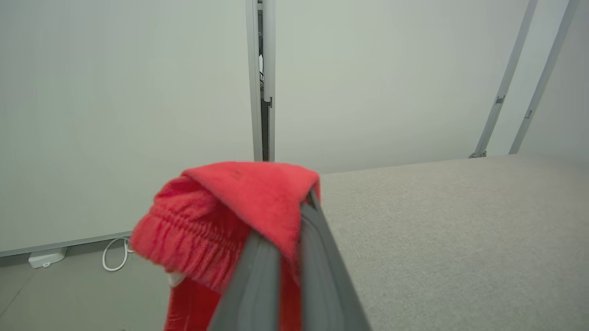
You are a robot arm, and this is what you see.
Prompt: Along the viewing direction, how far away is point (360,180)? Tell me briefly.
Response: Estimated at 52.0 cm.

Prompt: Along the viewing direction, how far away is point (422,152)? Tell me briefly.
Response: Estimated at 100.8 cm.

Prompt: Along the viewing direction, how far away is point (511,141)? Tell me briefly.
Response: Estimated at 103.4 cm.

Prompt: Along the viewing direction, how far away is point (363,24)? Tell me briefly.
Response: Estimated at 67.1 cm.

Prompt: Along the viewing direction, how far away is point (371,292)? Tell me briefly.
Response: Estimated at 27.4 cm.

